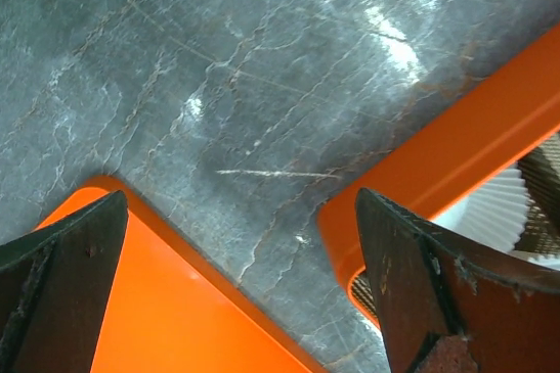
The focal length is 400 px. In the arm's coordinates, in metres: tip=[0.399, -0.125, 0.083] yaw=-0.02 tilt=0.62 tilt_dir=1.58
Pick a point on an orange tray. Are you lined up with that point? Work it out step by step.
Orange tray: pixel (181, 331)
Going straight down, the gripper lands at: (244, 151)
Gap right in the image ≈ -0.040 m
Gap up in the image ≈ -0.119 m
Image right, in the arm's axes = (cos(yaw), sin(yaw)) = (cos(-0.02), sin(-0.02)) = (1.000, -0.020)
Image up, in the arm's axes = (-sin(yaw), cos(yaw)) = (0.020, 1.000)
Move = gap right * image right + gap up * image up = -0.040 * (1.000, -0.020) + (-0.119) * (0.020, 1.000) = (-0.042, -0.118) m
Target = tip + move = (0.399, -0.125) + (-0.042, -0.118) = (0.357, -0.243) m
Length of the move = sqrt((-0.042)^2 + (-0.118)^2) = 0.125 m
Lined up (within 0.02 m)? 0.125 >= 0.02, so no
